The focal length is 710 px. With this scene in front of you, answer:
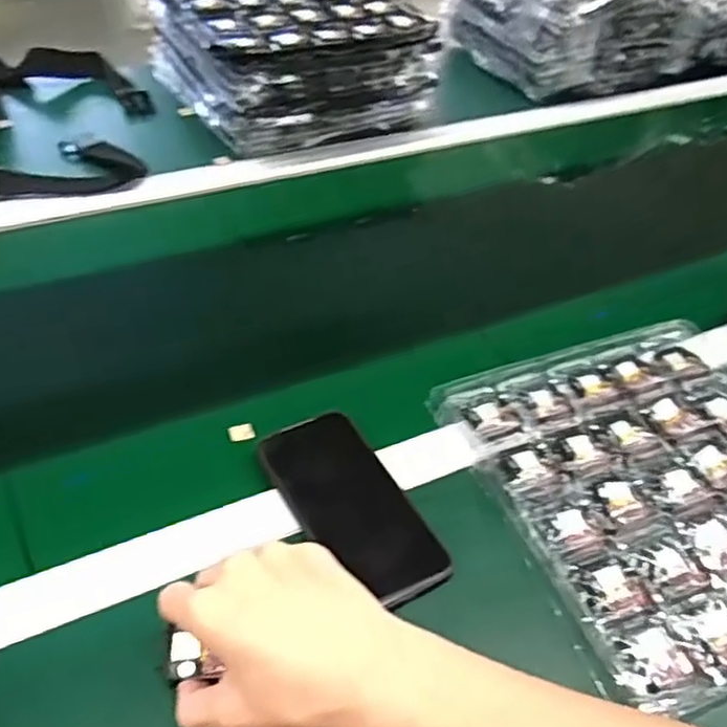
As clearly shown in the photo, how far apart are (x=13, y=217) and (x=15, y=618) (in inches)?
17.75

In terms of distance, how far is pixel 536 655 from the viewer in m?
0.427

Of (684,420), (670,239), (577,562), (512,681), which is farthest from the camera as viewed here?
(670,239)

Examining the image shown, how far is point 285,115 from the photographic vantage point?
0.849 m

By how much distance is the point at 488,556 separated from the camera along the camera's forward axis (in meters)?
0.469

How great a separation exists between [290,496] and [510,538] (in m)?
0.157

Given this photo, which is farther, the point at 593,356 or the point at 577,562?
the point at 593,356

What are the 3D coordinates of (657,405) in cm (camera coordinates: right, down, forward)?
(24.7, 3.6, 58.9)

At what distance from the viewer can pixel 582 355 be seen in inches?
24.07

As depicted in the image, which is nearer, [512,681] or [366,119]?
[512,681]

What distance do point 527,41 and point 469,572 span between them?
82.0 cm

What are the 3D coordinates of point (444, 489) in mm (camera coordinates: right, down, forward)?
(59, 92, 504)

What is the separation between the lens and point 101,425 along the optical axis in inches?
35.61

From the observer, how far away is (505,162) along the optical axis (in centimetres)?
111.4

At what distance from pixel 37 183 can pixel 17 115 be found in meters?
0.222

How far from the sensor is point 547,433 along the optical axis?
21.55 inches

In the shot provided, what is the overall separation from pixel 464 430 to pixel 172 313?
470 mm

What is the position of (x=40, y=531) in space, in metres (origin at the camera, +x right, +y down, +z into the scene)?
(-0.349, 0.183, 0.767)

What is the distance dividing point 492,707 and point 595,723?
0.049 metres

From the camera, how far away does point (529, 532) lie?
1.576 feet

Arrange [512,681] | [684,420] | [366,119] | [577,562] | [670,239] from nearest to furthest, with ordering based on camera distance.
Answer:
[512,681] → [577,562] → [684,420] → [366,119] → [670,239]

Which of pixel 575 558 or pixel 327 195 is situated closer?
pixel 575 558

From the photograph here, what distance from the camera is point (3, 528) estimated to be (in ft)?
2.434
